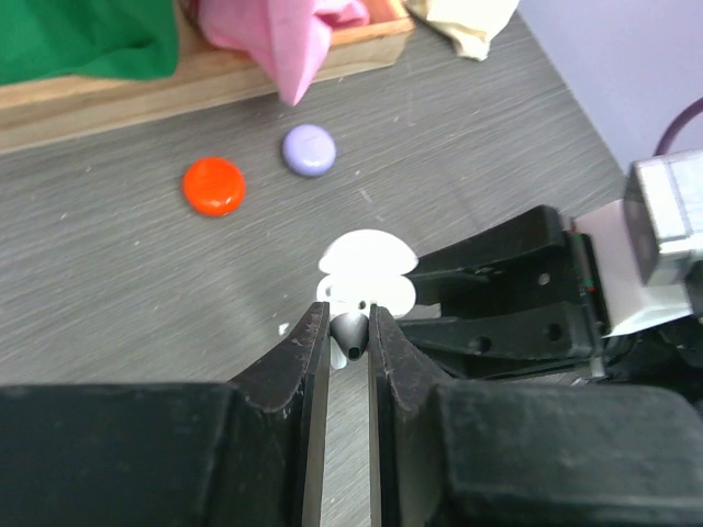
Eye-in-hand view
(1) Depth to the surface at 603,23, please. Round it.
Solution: Estimated at 56 centimetres.
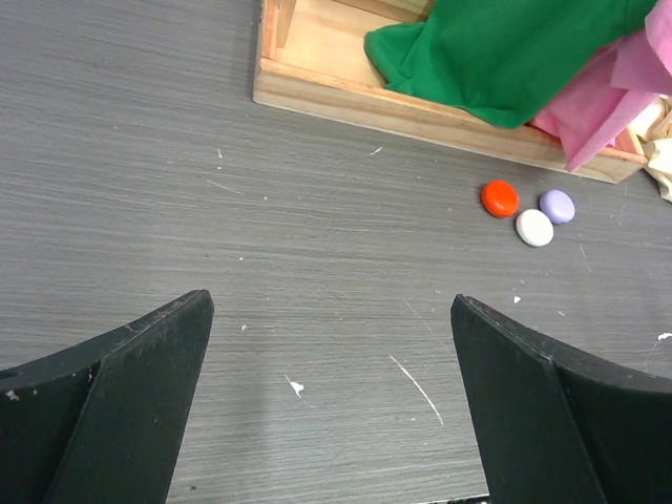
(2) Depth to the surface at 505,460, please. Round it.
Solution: Estimated at 10 centimetres.
